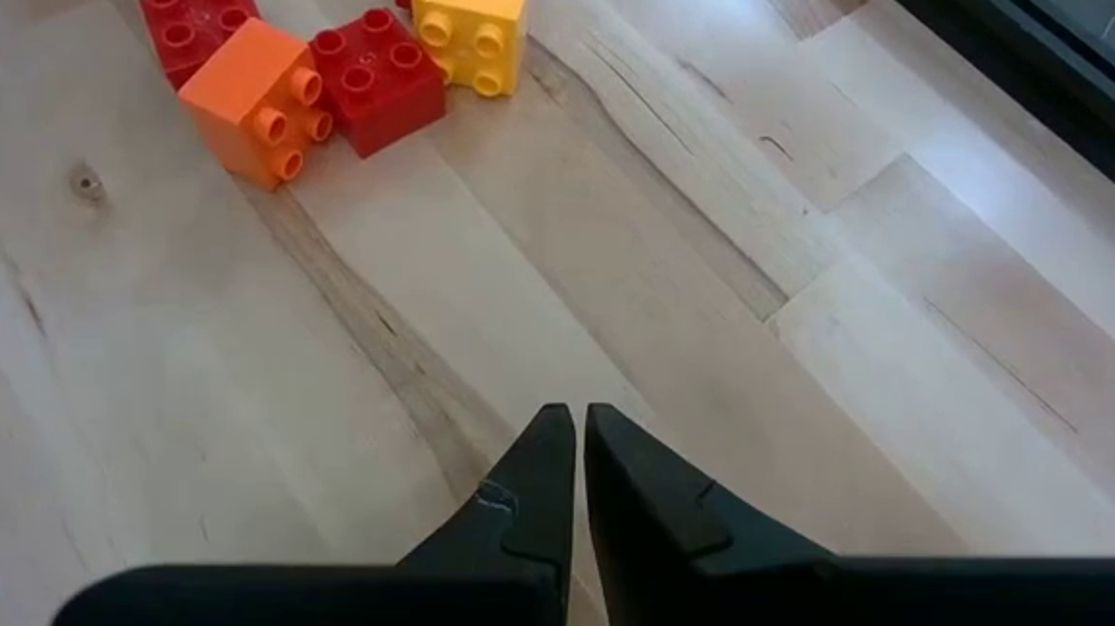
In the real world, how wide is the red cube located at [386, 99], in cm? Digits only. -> 3.4
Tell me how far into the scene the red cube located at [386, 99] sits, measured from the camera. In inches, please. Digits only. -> 7.1
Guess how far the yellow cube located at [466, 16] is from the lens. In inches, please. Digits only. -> 7.1
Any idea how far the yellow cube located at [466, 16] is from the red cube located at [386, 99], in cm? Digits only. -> 3.3
